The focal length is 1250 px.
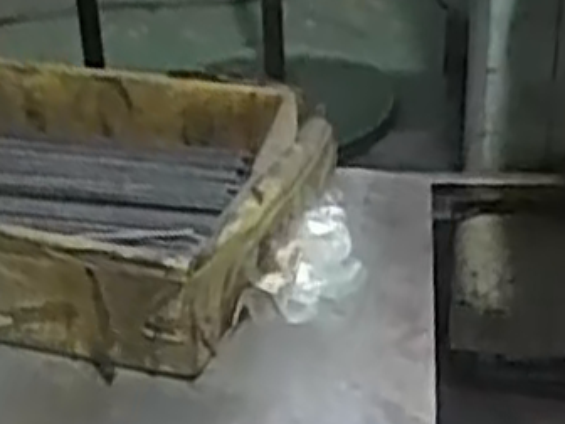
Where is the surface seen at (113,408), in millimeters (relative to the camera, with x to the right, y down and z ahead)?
(-81, 94, 596)

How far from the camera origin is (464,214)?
1887mm

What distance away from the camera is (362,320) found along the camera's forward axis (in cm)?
65.2

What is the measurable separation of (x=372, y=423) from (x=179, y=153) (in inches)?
8.76

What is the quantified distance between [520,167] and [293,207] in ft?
3.742

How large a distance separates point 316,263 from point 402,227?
7.2cm

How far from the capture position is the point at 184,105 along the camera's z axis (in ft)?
2.386

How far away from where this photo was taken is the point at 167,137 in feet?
2.452

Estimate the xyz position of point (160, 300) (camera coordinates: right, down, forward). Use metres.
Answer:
(-0.057, 0.041, 0.581)

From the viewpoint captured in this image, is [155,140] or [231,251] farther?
[155,140]

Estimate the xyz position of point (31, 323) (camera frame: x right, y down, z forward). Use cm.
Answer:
(-12.6, 5.6, 62.2)

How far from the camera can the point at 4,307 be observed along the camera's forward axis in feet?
2.039

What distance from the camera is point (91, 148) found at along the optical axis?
2.434ft

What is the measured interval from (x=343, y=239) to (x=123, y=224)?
12.7 cm

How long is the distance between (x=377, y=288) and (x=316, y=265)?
35 millimetres

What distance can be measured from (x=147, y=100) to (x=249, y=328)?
0.567ft

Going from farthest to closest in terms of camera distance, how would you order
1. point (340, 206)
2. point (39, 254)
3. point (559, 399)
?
1. point (559, 399)
2. point (340, 206)
3. point (39, 254)

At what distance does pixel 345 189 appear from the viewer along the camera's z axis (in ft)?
2.385

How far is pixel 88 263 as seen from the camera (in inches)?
22.74

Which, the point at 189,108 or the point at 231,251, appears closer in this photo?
the point at 231,251

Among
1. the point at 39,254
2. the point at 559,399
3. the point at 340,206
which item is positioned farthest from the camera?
the point at 559,399

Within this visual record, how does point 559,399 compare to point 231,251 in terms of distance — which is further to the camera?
point 559,399

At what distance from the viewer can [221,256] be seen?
581mm
